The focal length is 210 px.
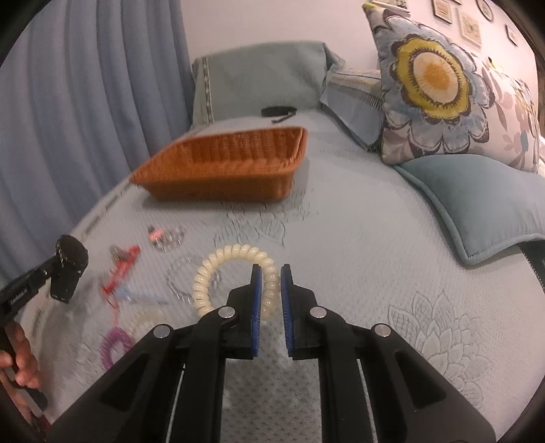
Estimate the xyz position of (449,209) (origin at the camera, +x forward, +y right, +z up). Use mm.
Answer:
(225, 260, 18)

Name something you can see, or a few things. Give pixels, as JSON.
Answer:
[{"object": "black band", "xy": [278, 111]}, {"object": "flowered pillow", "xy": [439, 85]}, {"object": "orange wicker basket", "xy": [221, 170]}, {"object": "clear bracelet", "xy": [181, 279]}, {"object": "blue cushion", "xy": [477, 208]}, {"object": "purple spiral tie", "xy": [110, 344]}]

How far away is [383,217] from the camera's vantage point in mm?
254

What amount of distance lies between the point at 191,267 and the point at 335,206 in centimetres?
19.8

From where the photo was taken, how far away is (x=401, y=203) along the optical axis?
281 millimetres

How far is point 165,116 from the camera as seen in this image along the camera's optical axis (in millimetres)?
841

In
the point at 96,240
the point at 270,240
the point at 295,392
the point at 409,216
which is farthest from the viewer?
the point at 96,240

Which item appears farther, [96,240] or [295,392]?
[96,240]

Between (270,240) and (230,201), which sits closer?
(270,240)

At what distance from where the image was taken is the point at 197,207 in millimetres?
310

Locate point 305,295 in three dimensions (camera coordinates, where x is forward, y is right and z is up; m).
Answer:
(0.088, 0.015, -0.033)

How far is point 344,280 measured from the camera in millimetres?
184

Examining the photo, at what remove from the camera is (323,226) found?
0.805 feet

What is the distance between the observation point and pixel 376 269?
0.191m

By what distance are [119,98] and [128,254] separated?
0.745m

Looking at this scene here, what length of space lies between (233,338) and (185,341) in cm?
1.8

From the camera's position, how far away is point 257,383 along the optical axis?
0.119m

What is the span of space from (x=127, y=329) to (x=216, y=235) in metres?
0.154
